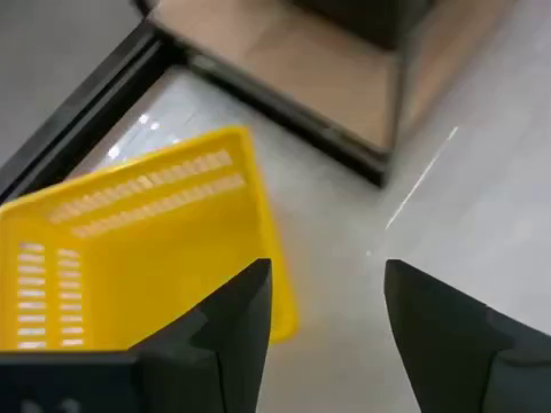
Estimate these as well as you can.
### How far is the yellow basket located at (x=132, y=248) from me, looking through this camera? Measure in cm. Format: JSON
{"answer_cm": 24.4}

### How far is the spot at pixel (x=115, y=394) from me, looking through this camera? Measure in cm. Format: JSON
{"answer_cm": 3.6}

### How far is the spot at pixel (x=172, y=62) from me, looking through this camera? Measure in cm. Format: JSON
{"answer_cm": 33.9}

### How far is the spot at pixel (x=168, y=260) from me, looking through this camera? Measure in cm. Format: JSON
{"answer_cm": 23.8}

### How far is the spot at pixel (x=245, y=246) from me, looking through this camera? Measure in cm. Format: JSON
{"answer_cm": 23.6}

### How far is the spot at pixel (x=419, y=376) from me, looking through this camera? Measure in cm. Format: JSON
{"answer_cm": 8.1}

